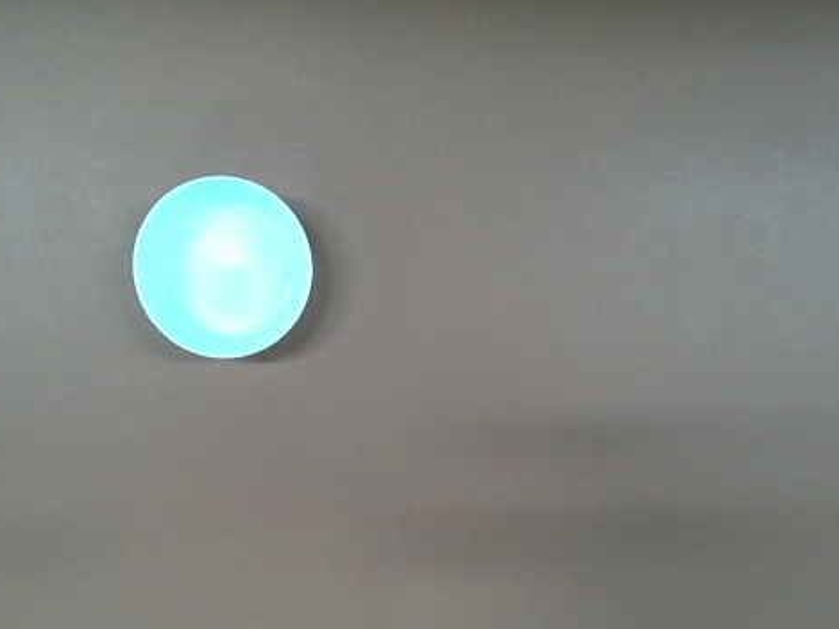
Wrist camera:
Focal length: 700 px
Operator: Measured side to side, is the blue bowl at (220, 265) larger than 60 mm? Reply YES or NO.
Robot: YES.
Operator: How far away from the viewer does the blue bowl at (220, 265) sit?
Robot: 50 cm.
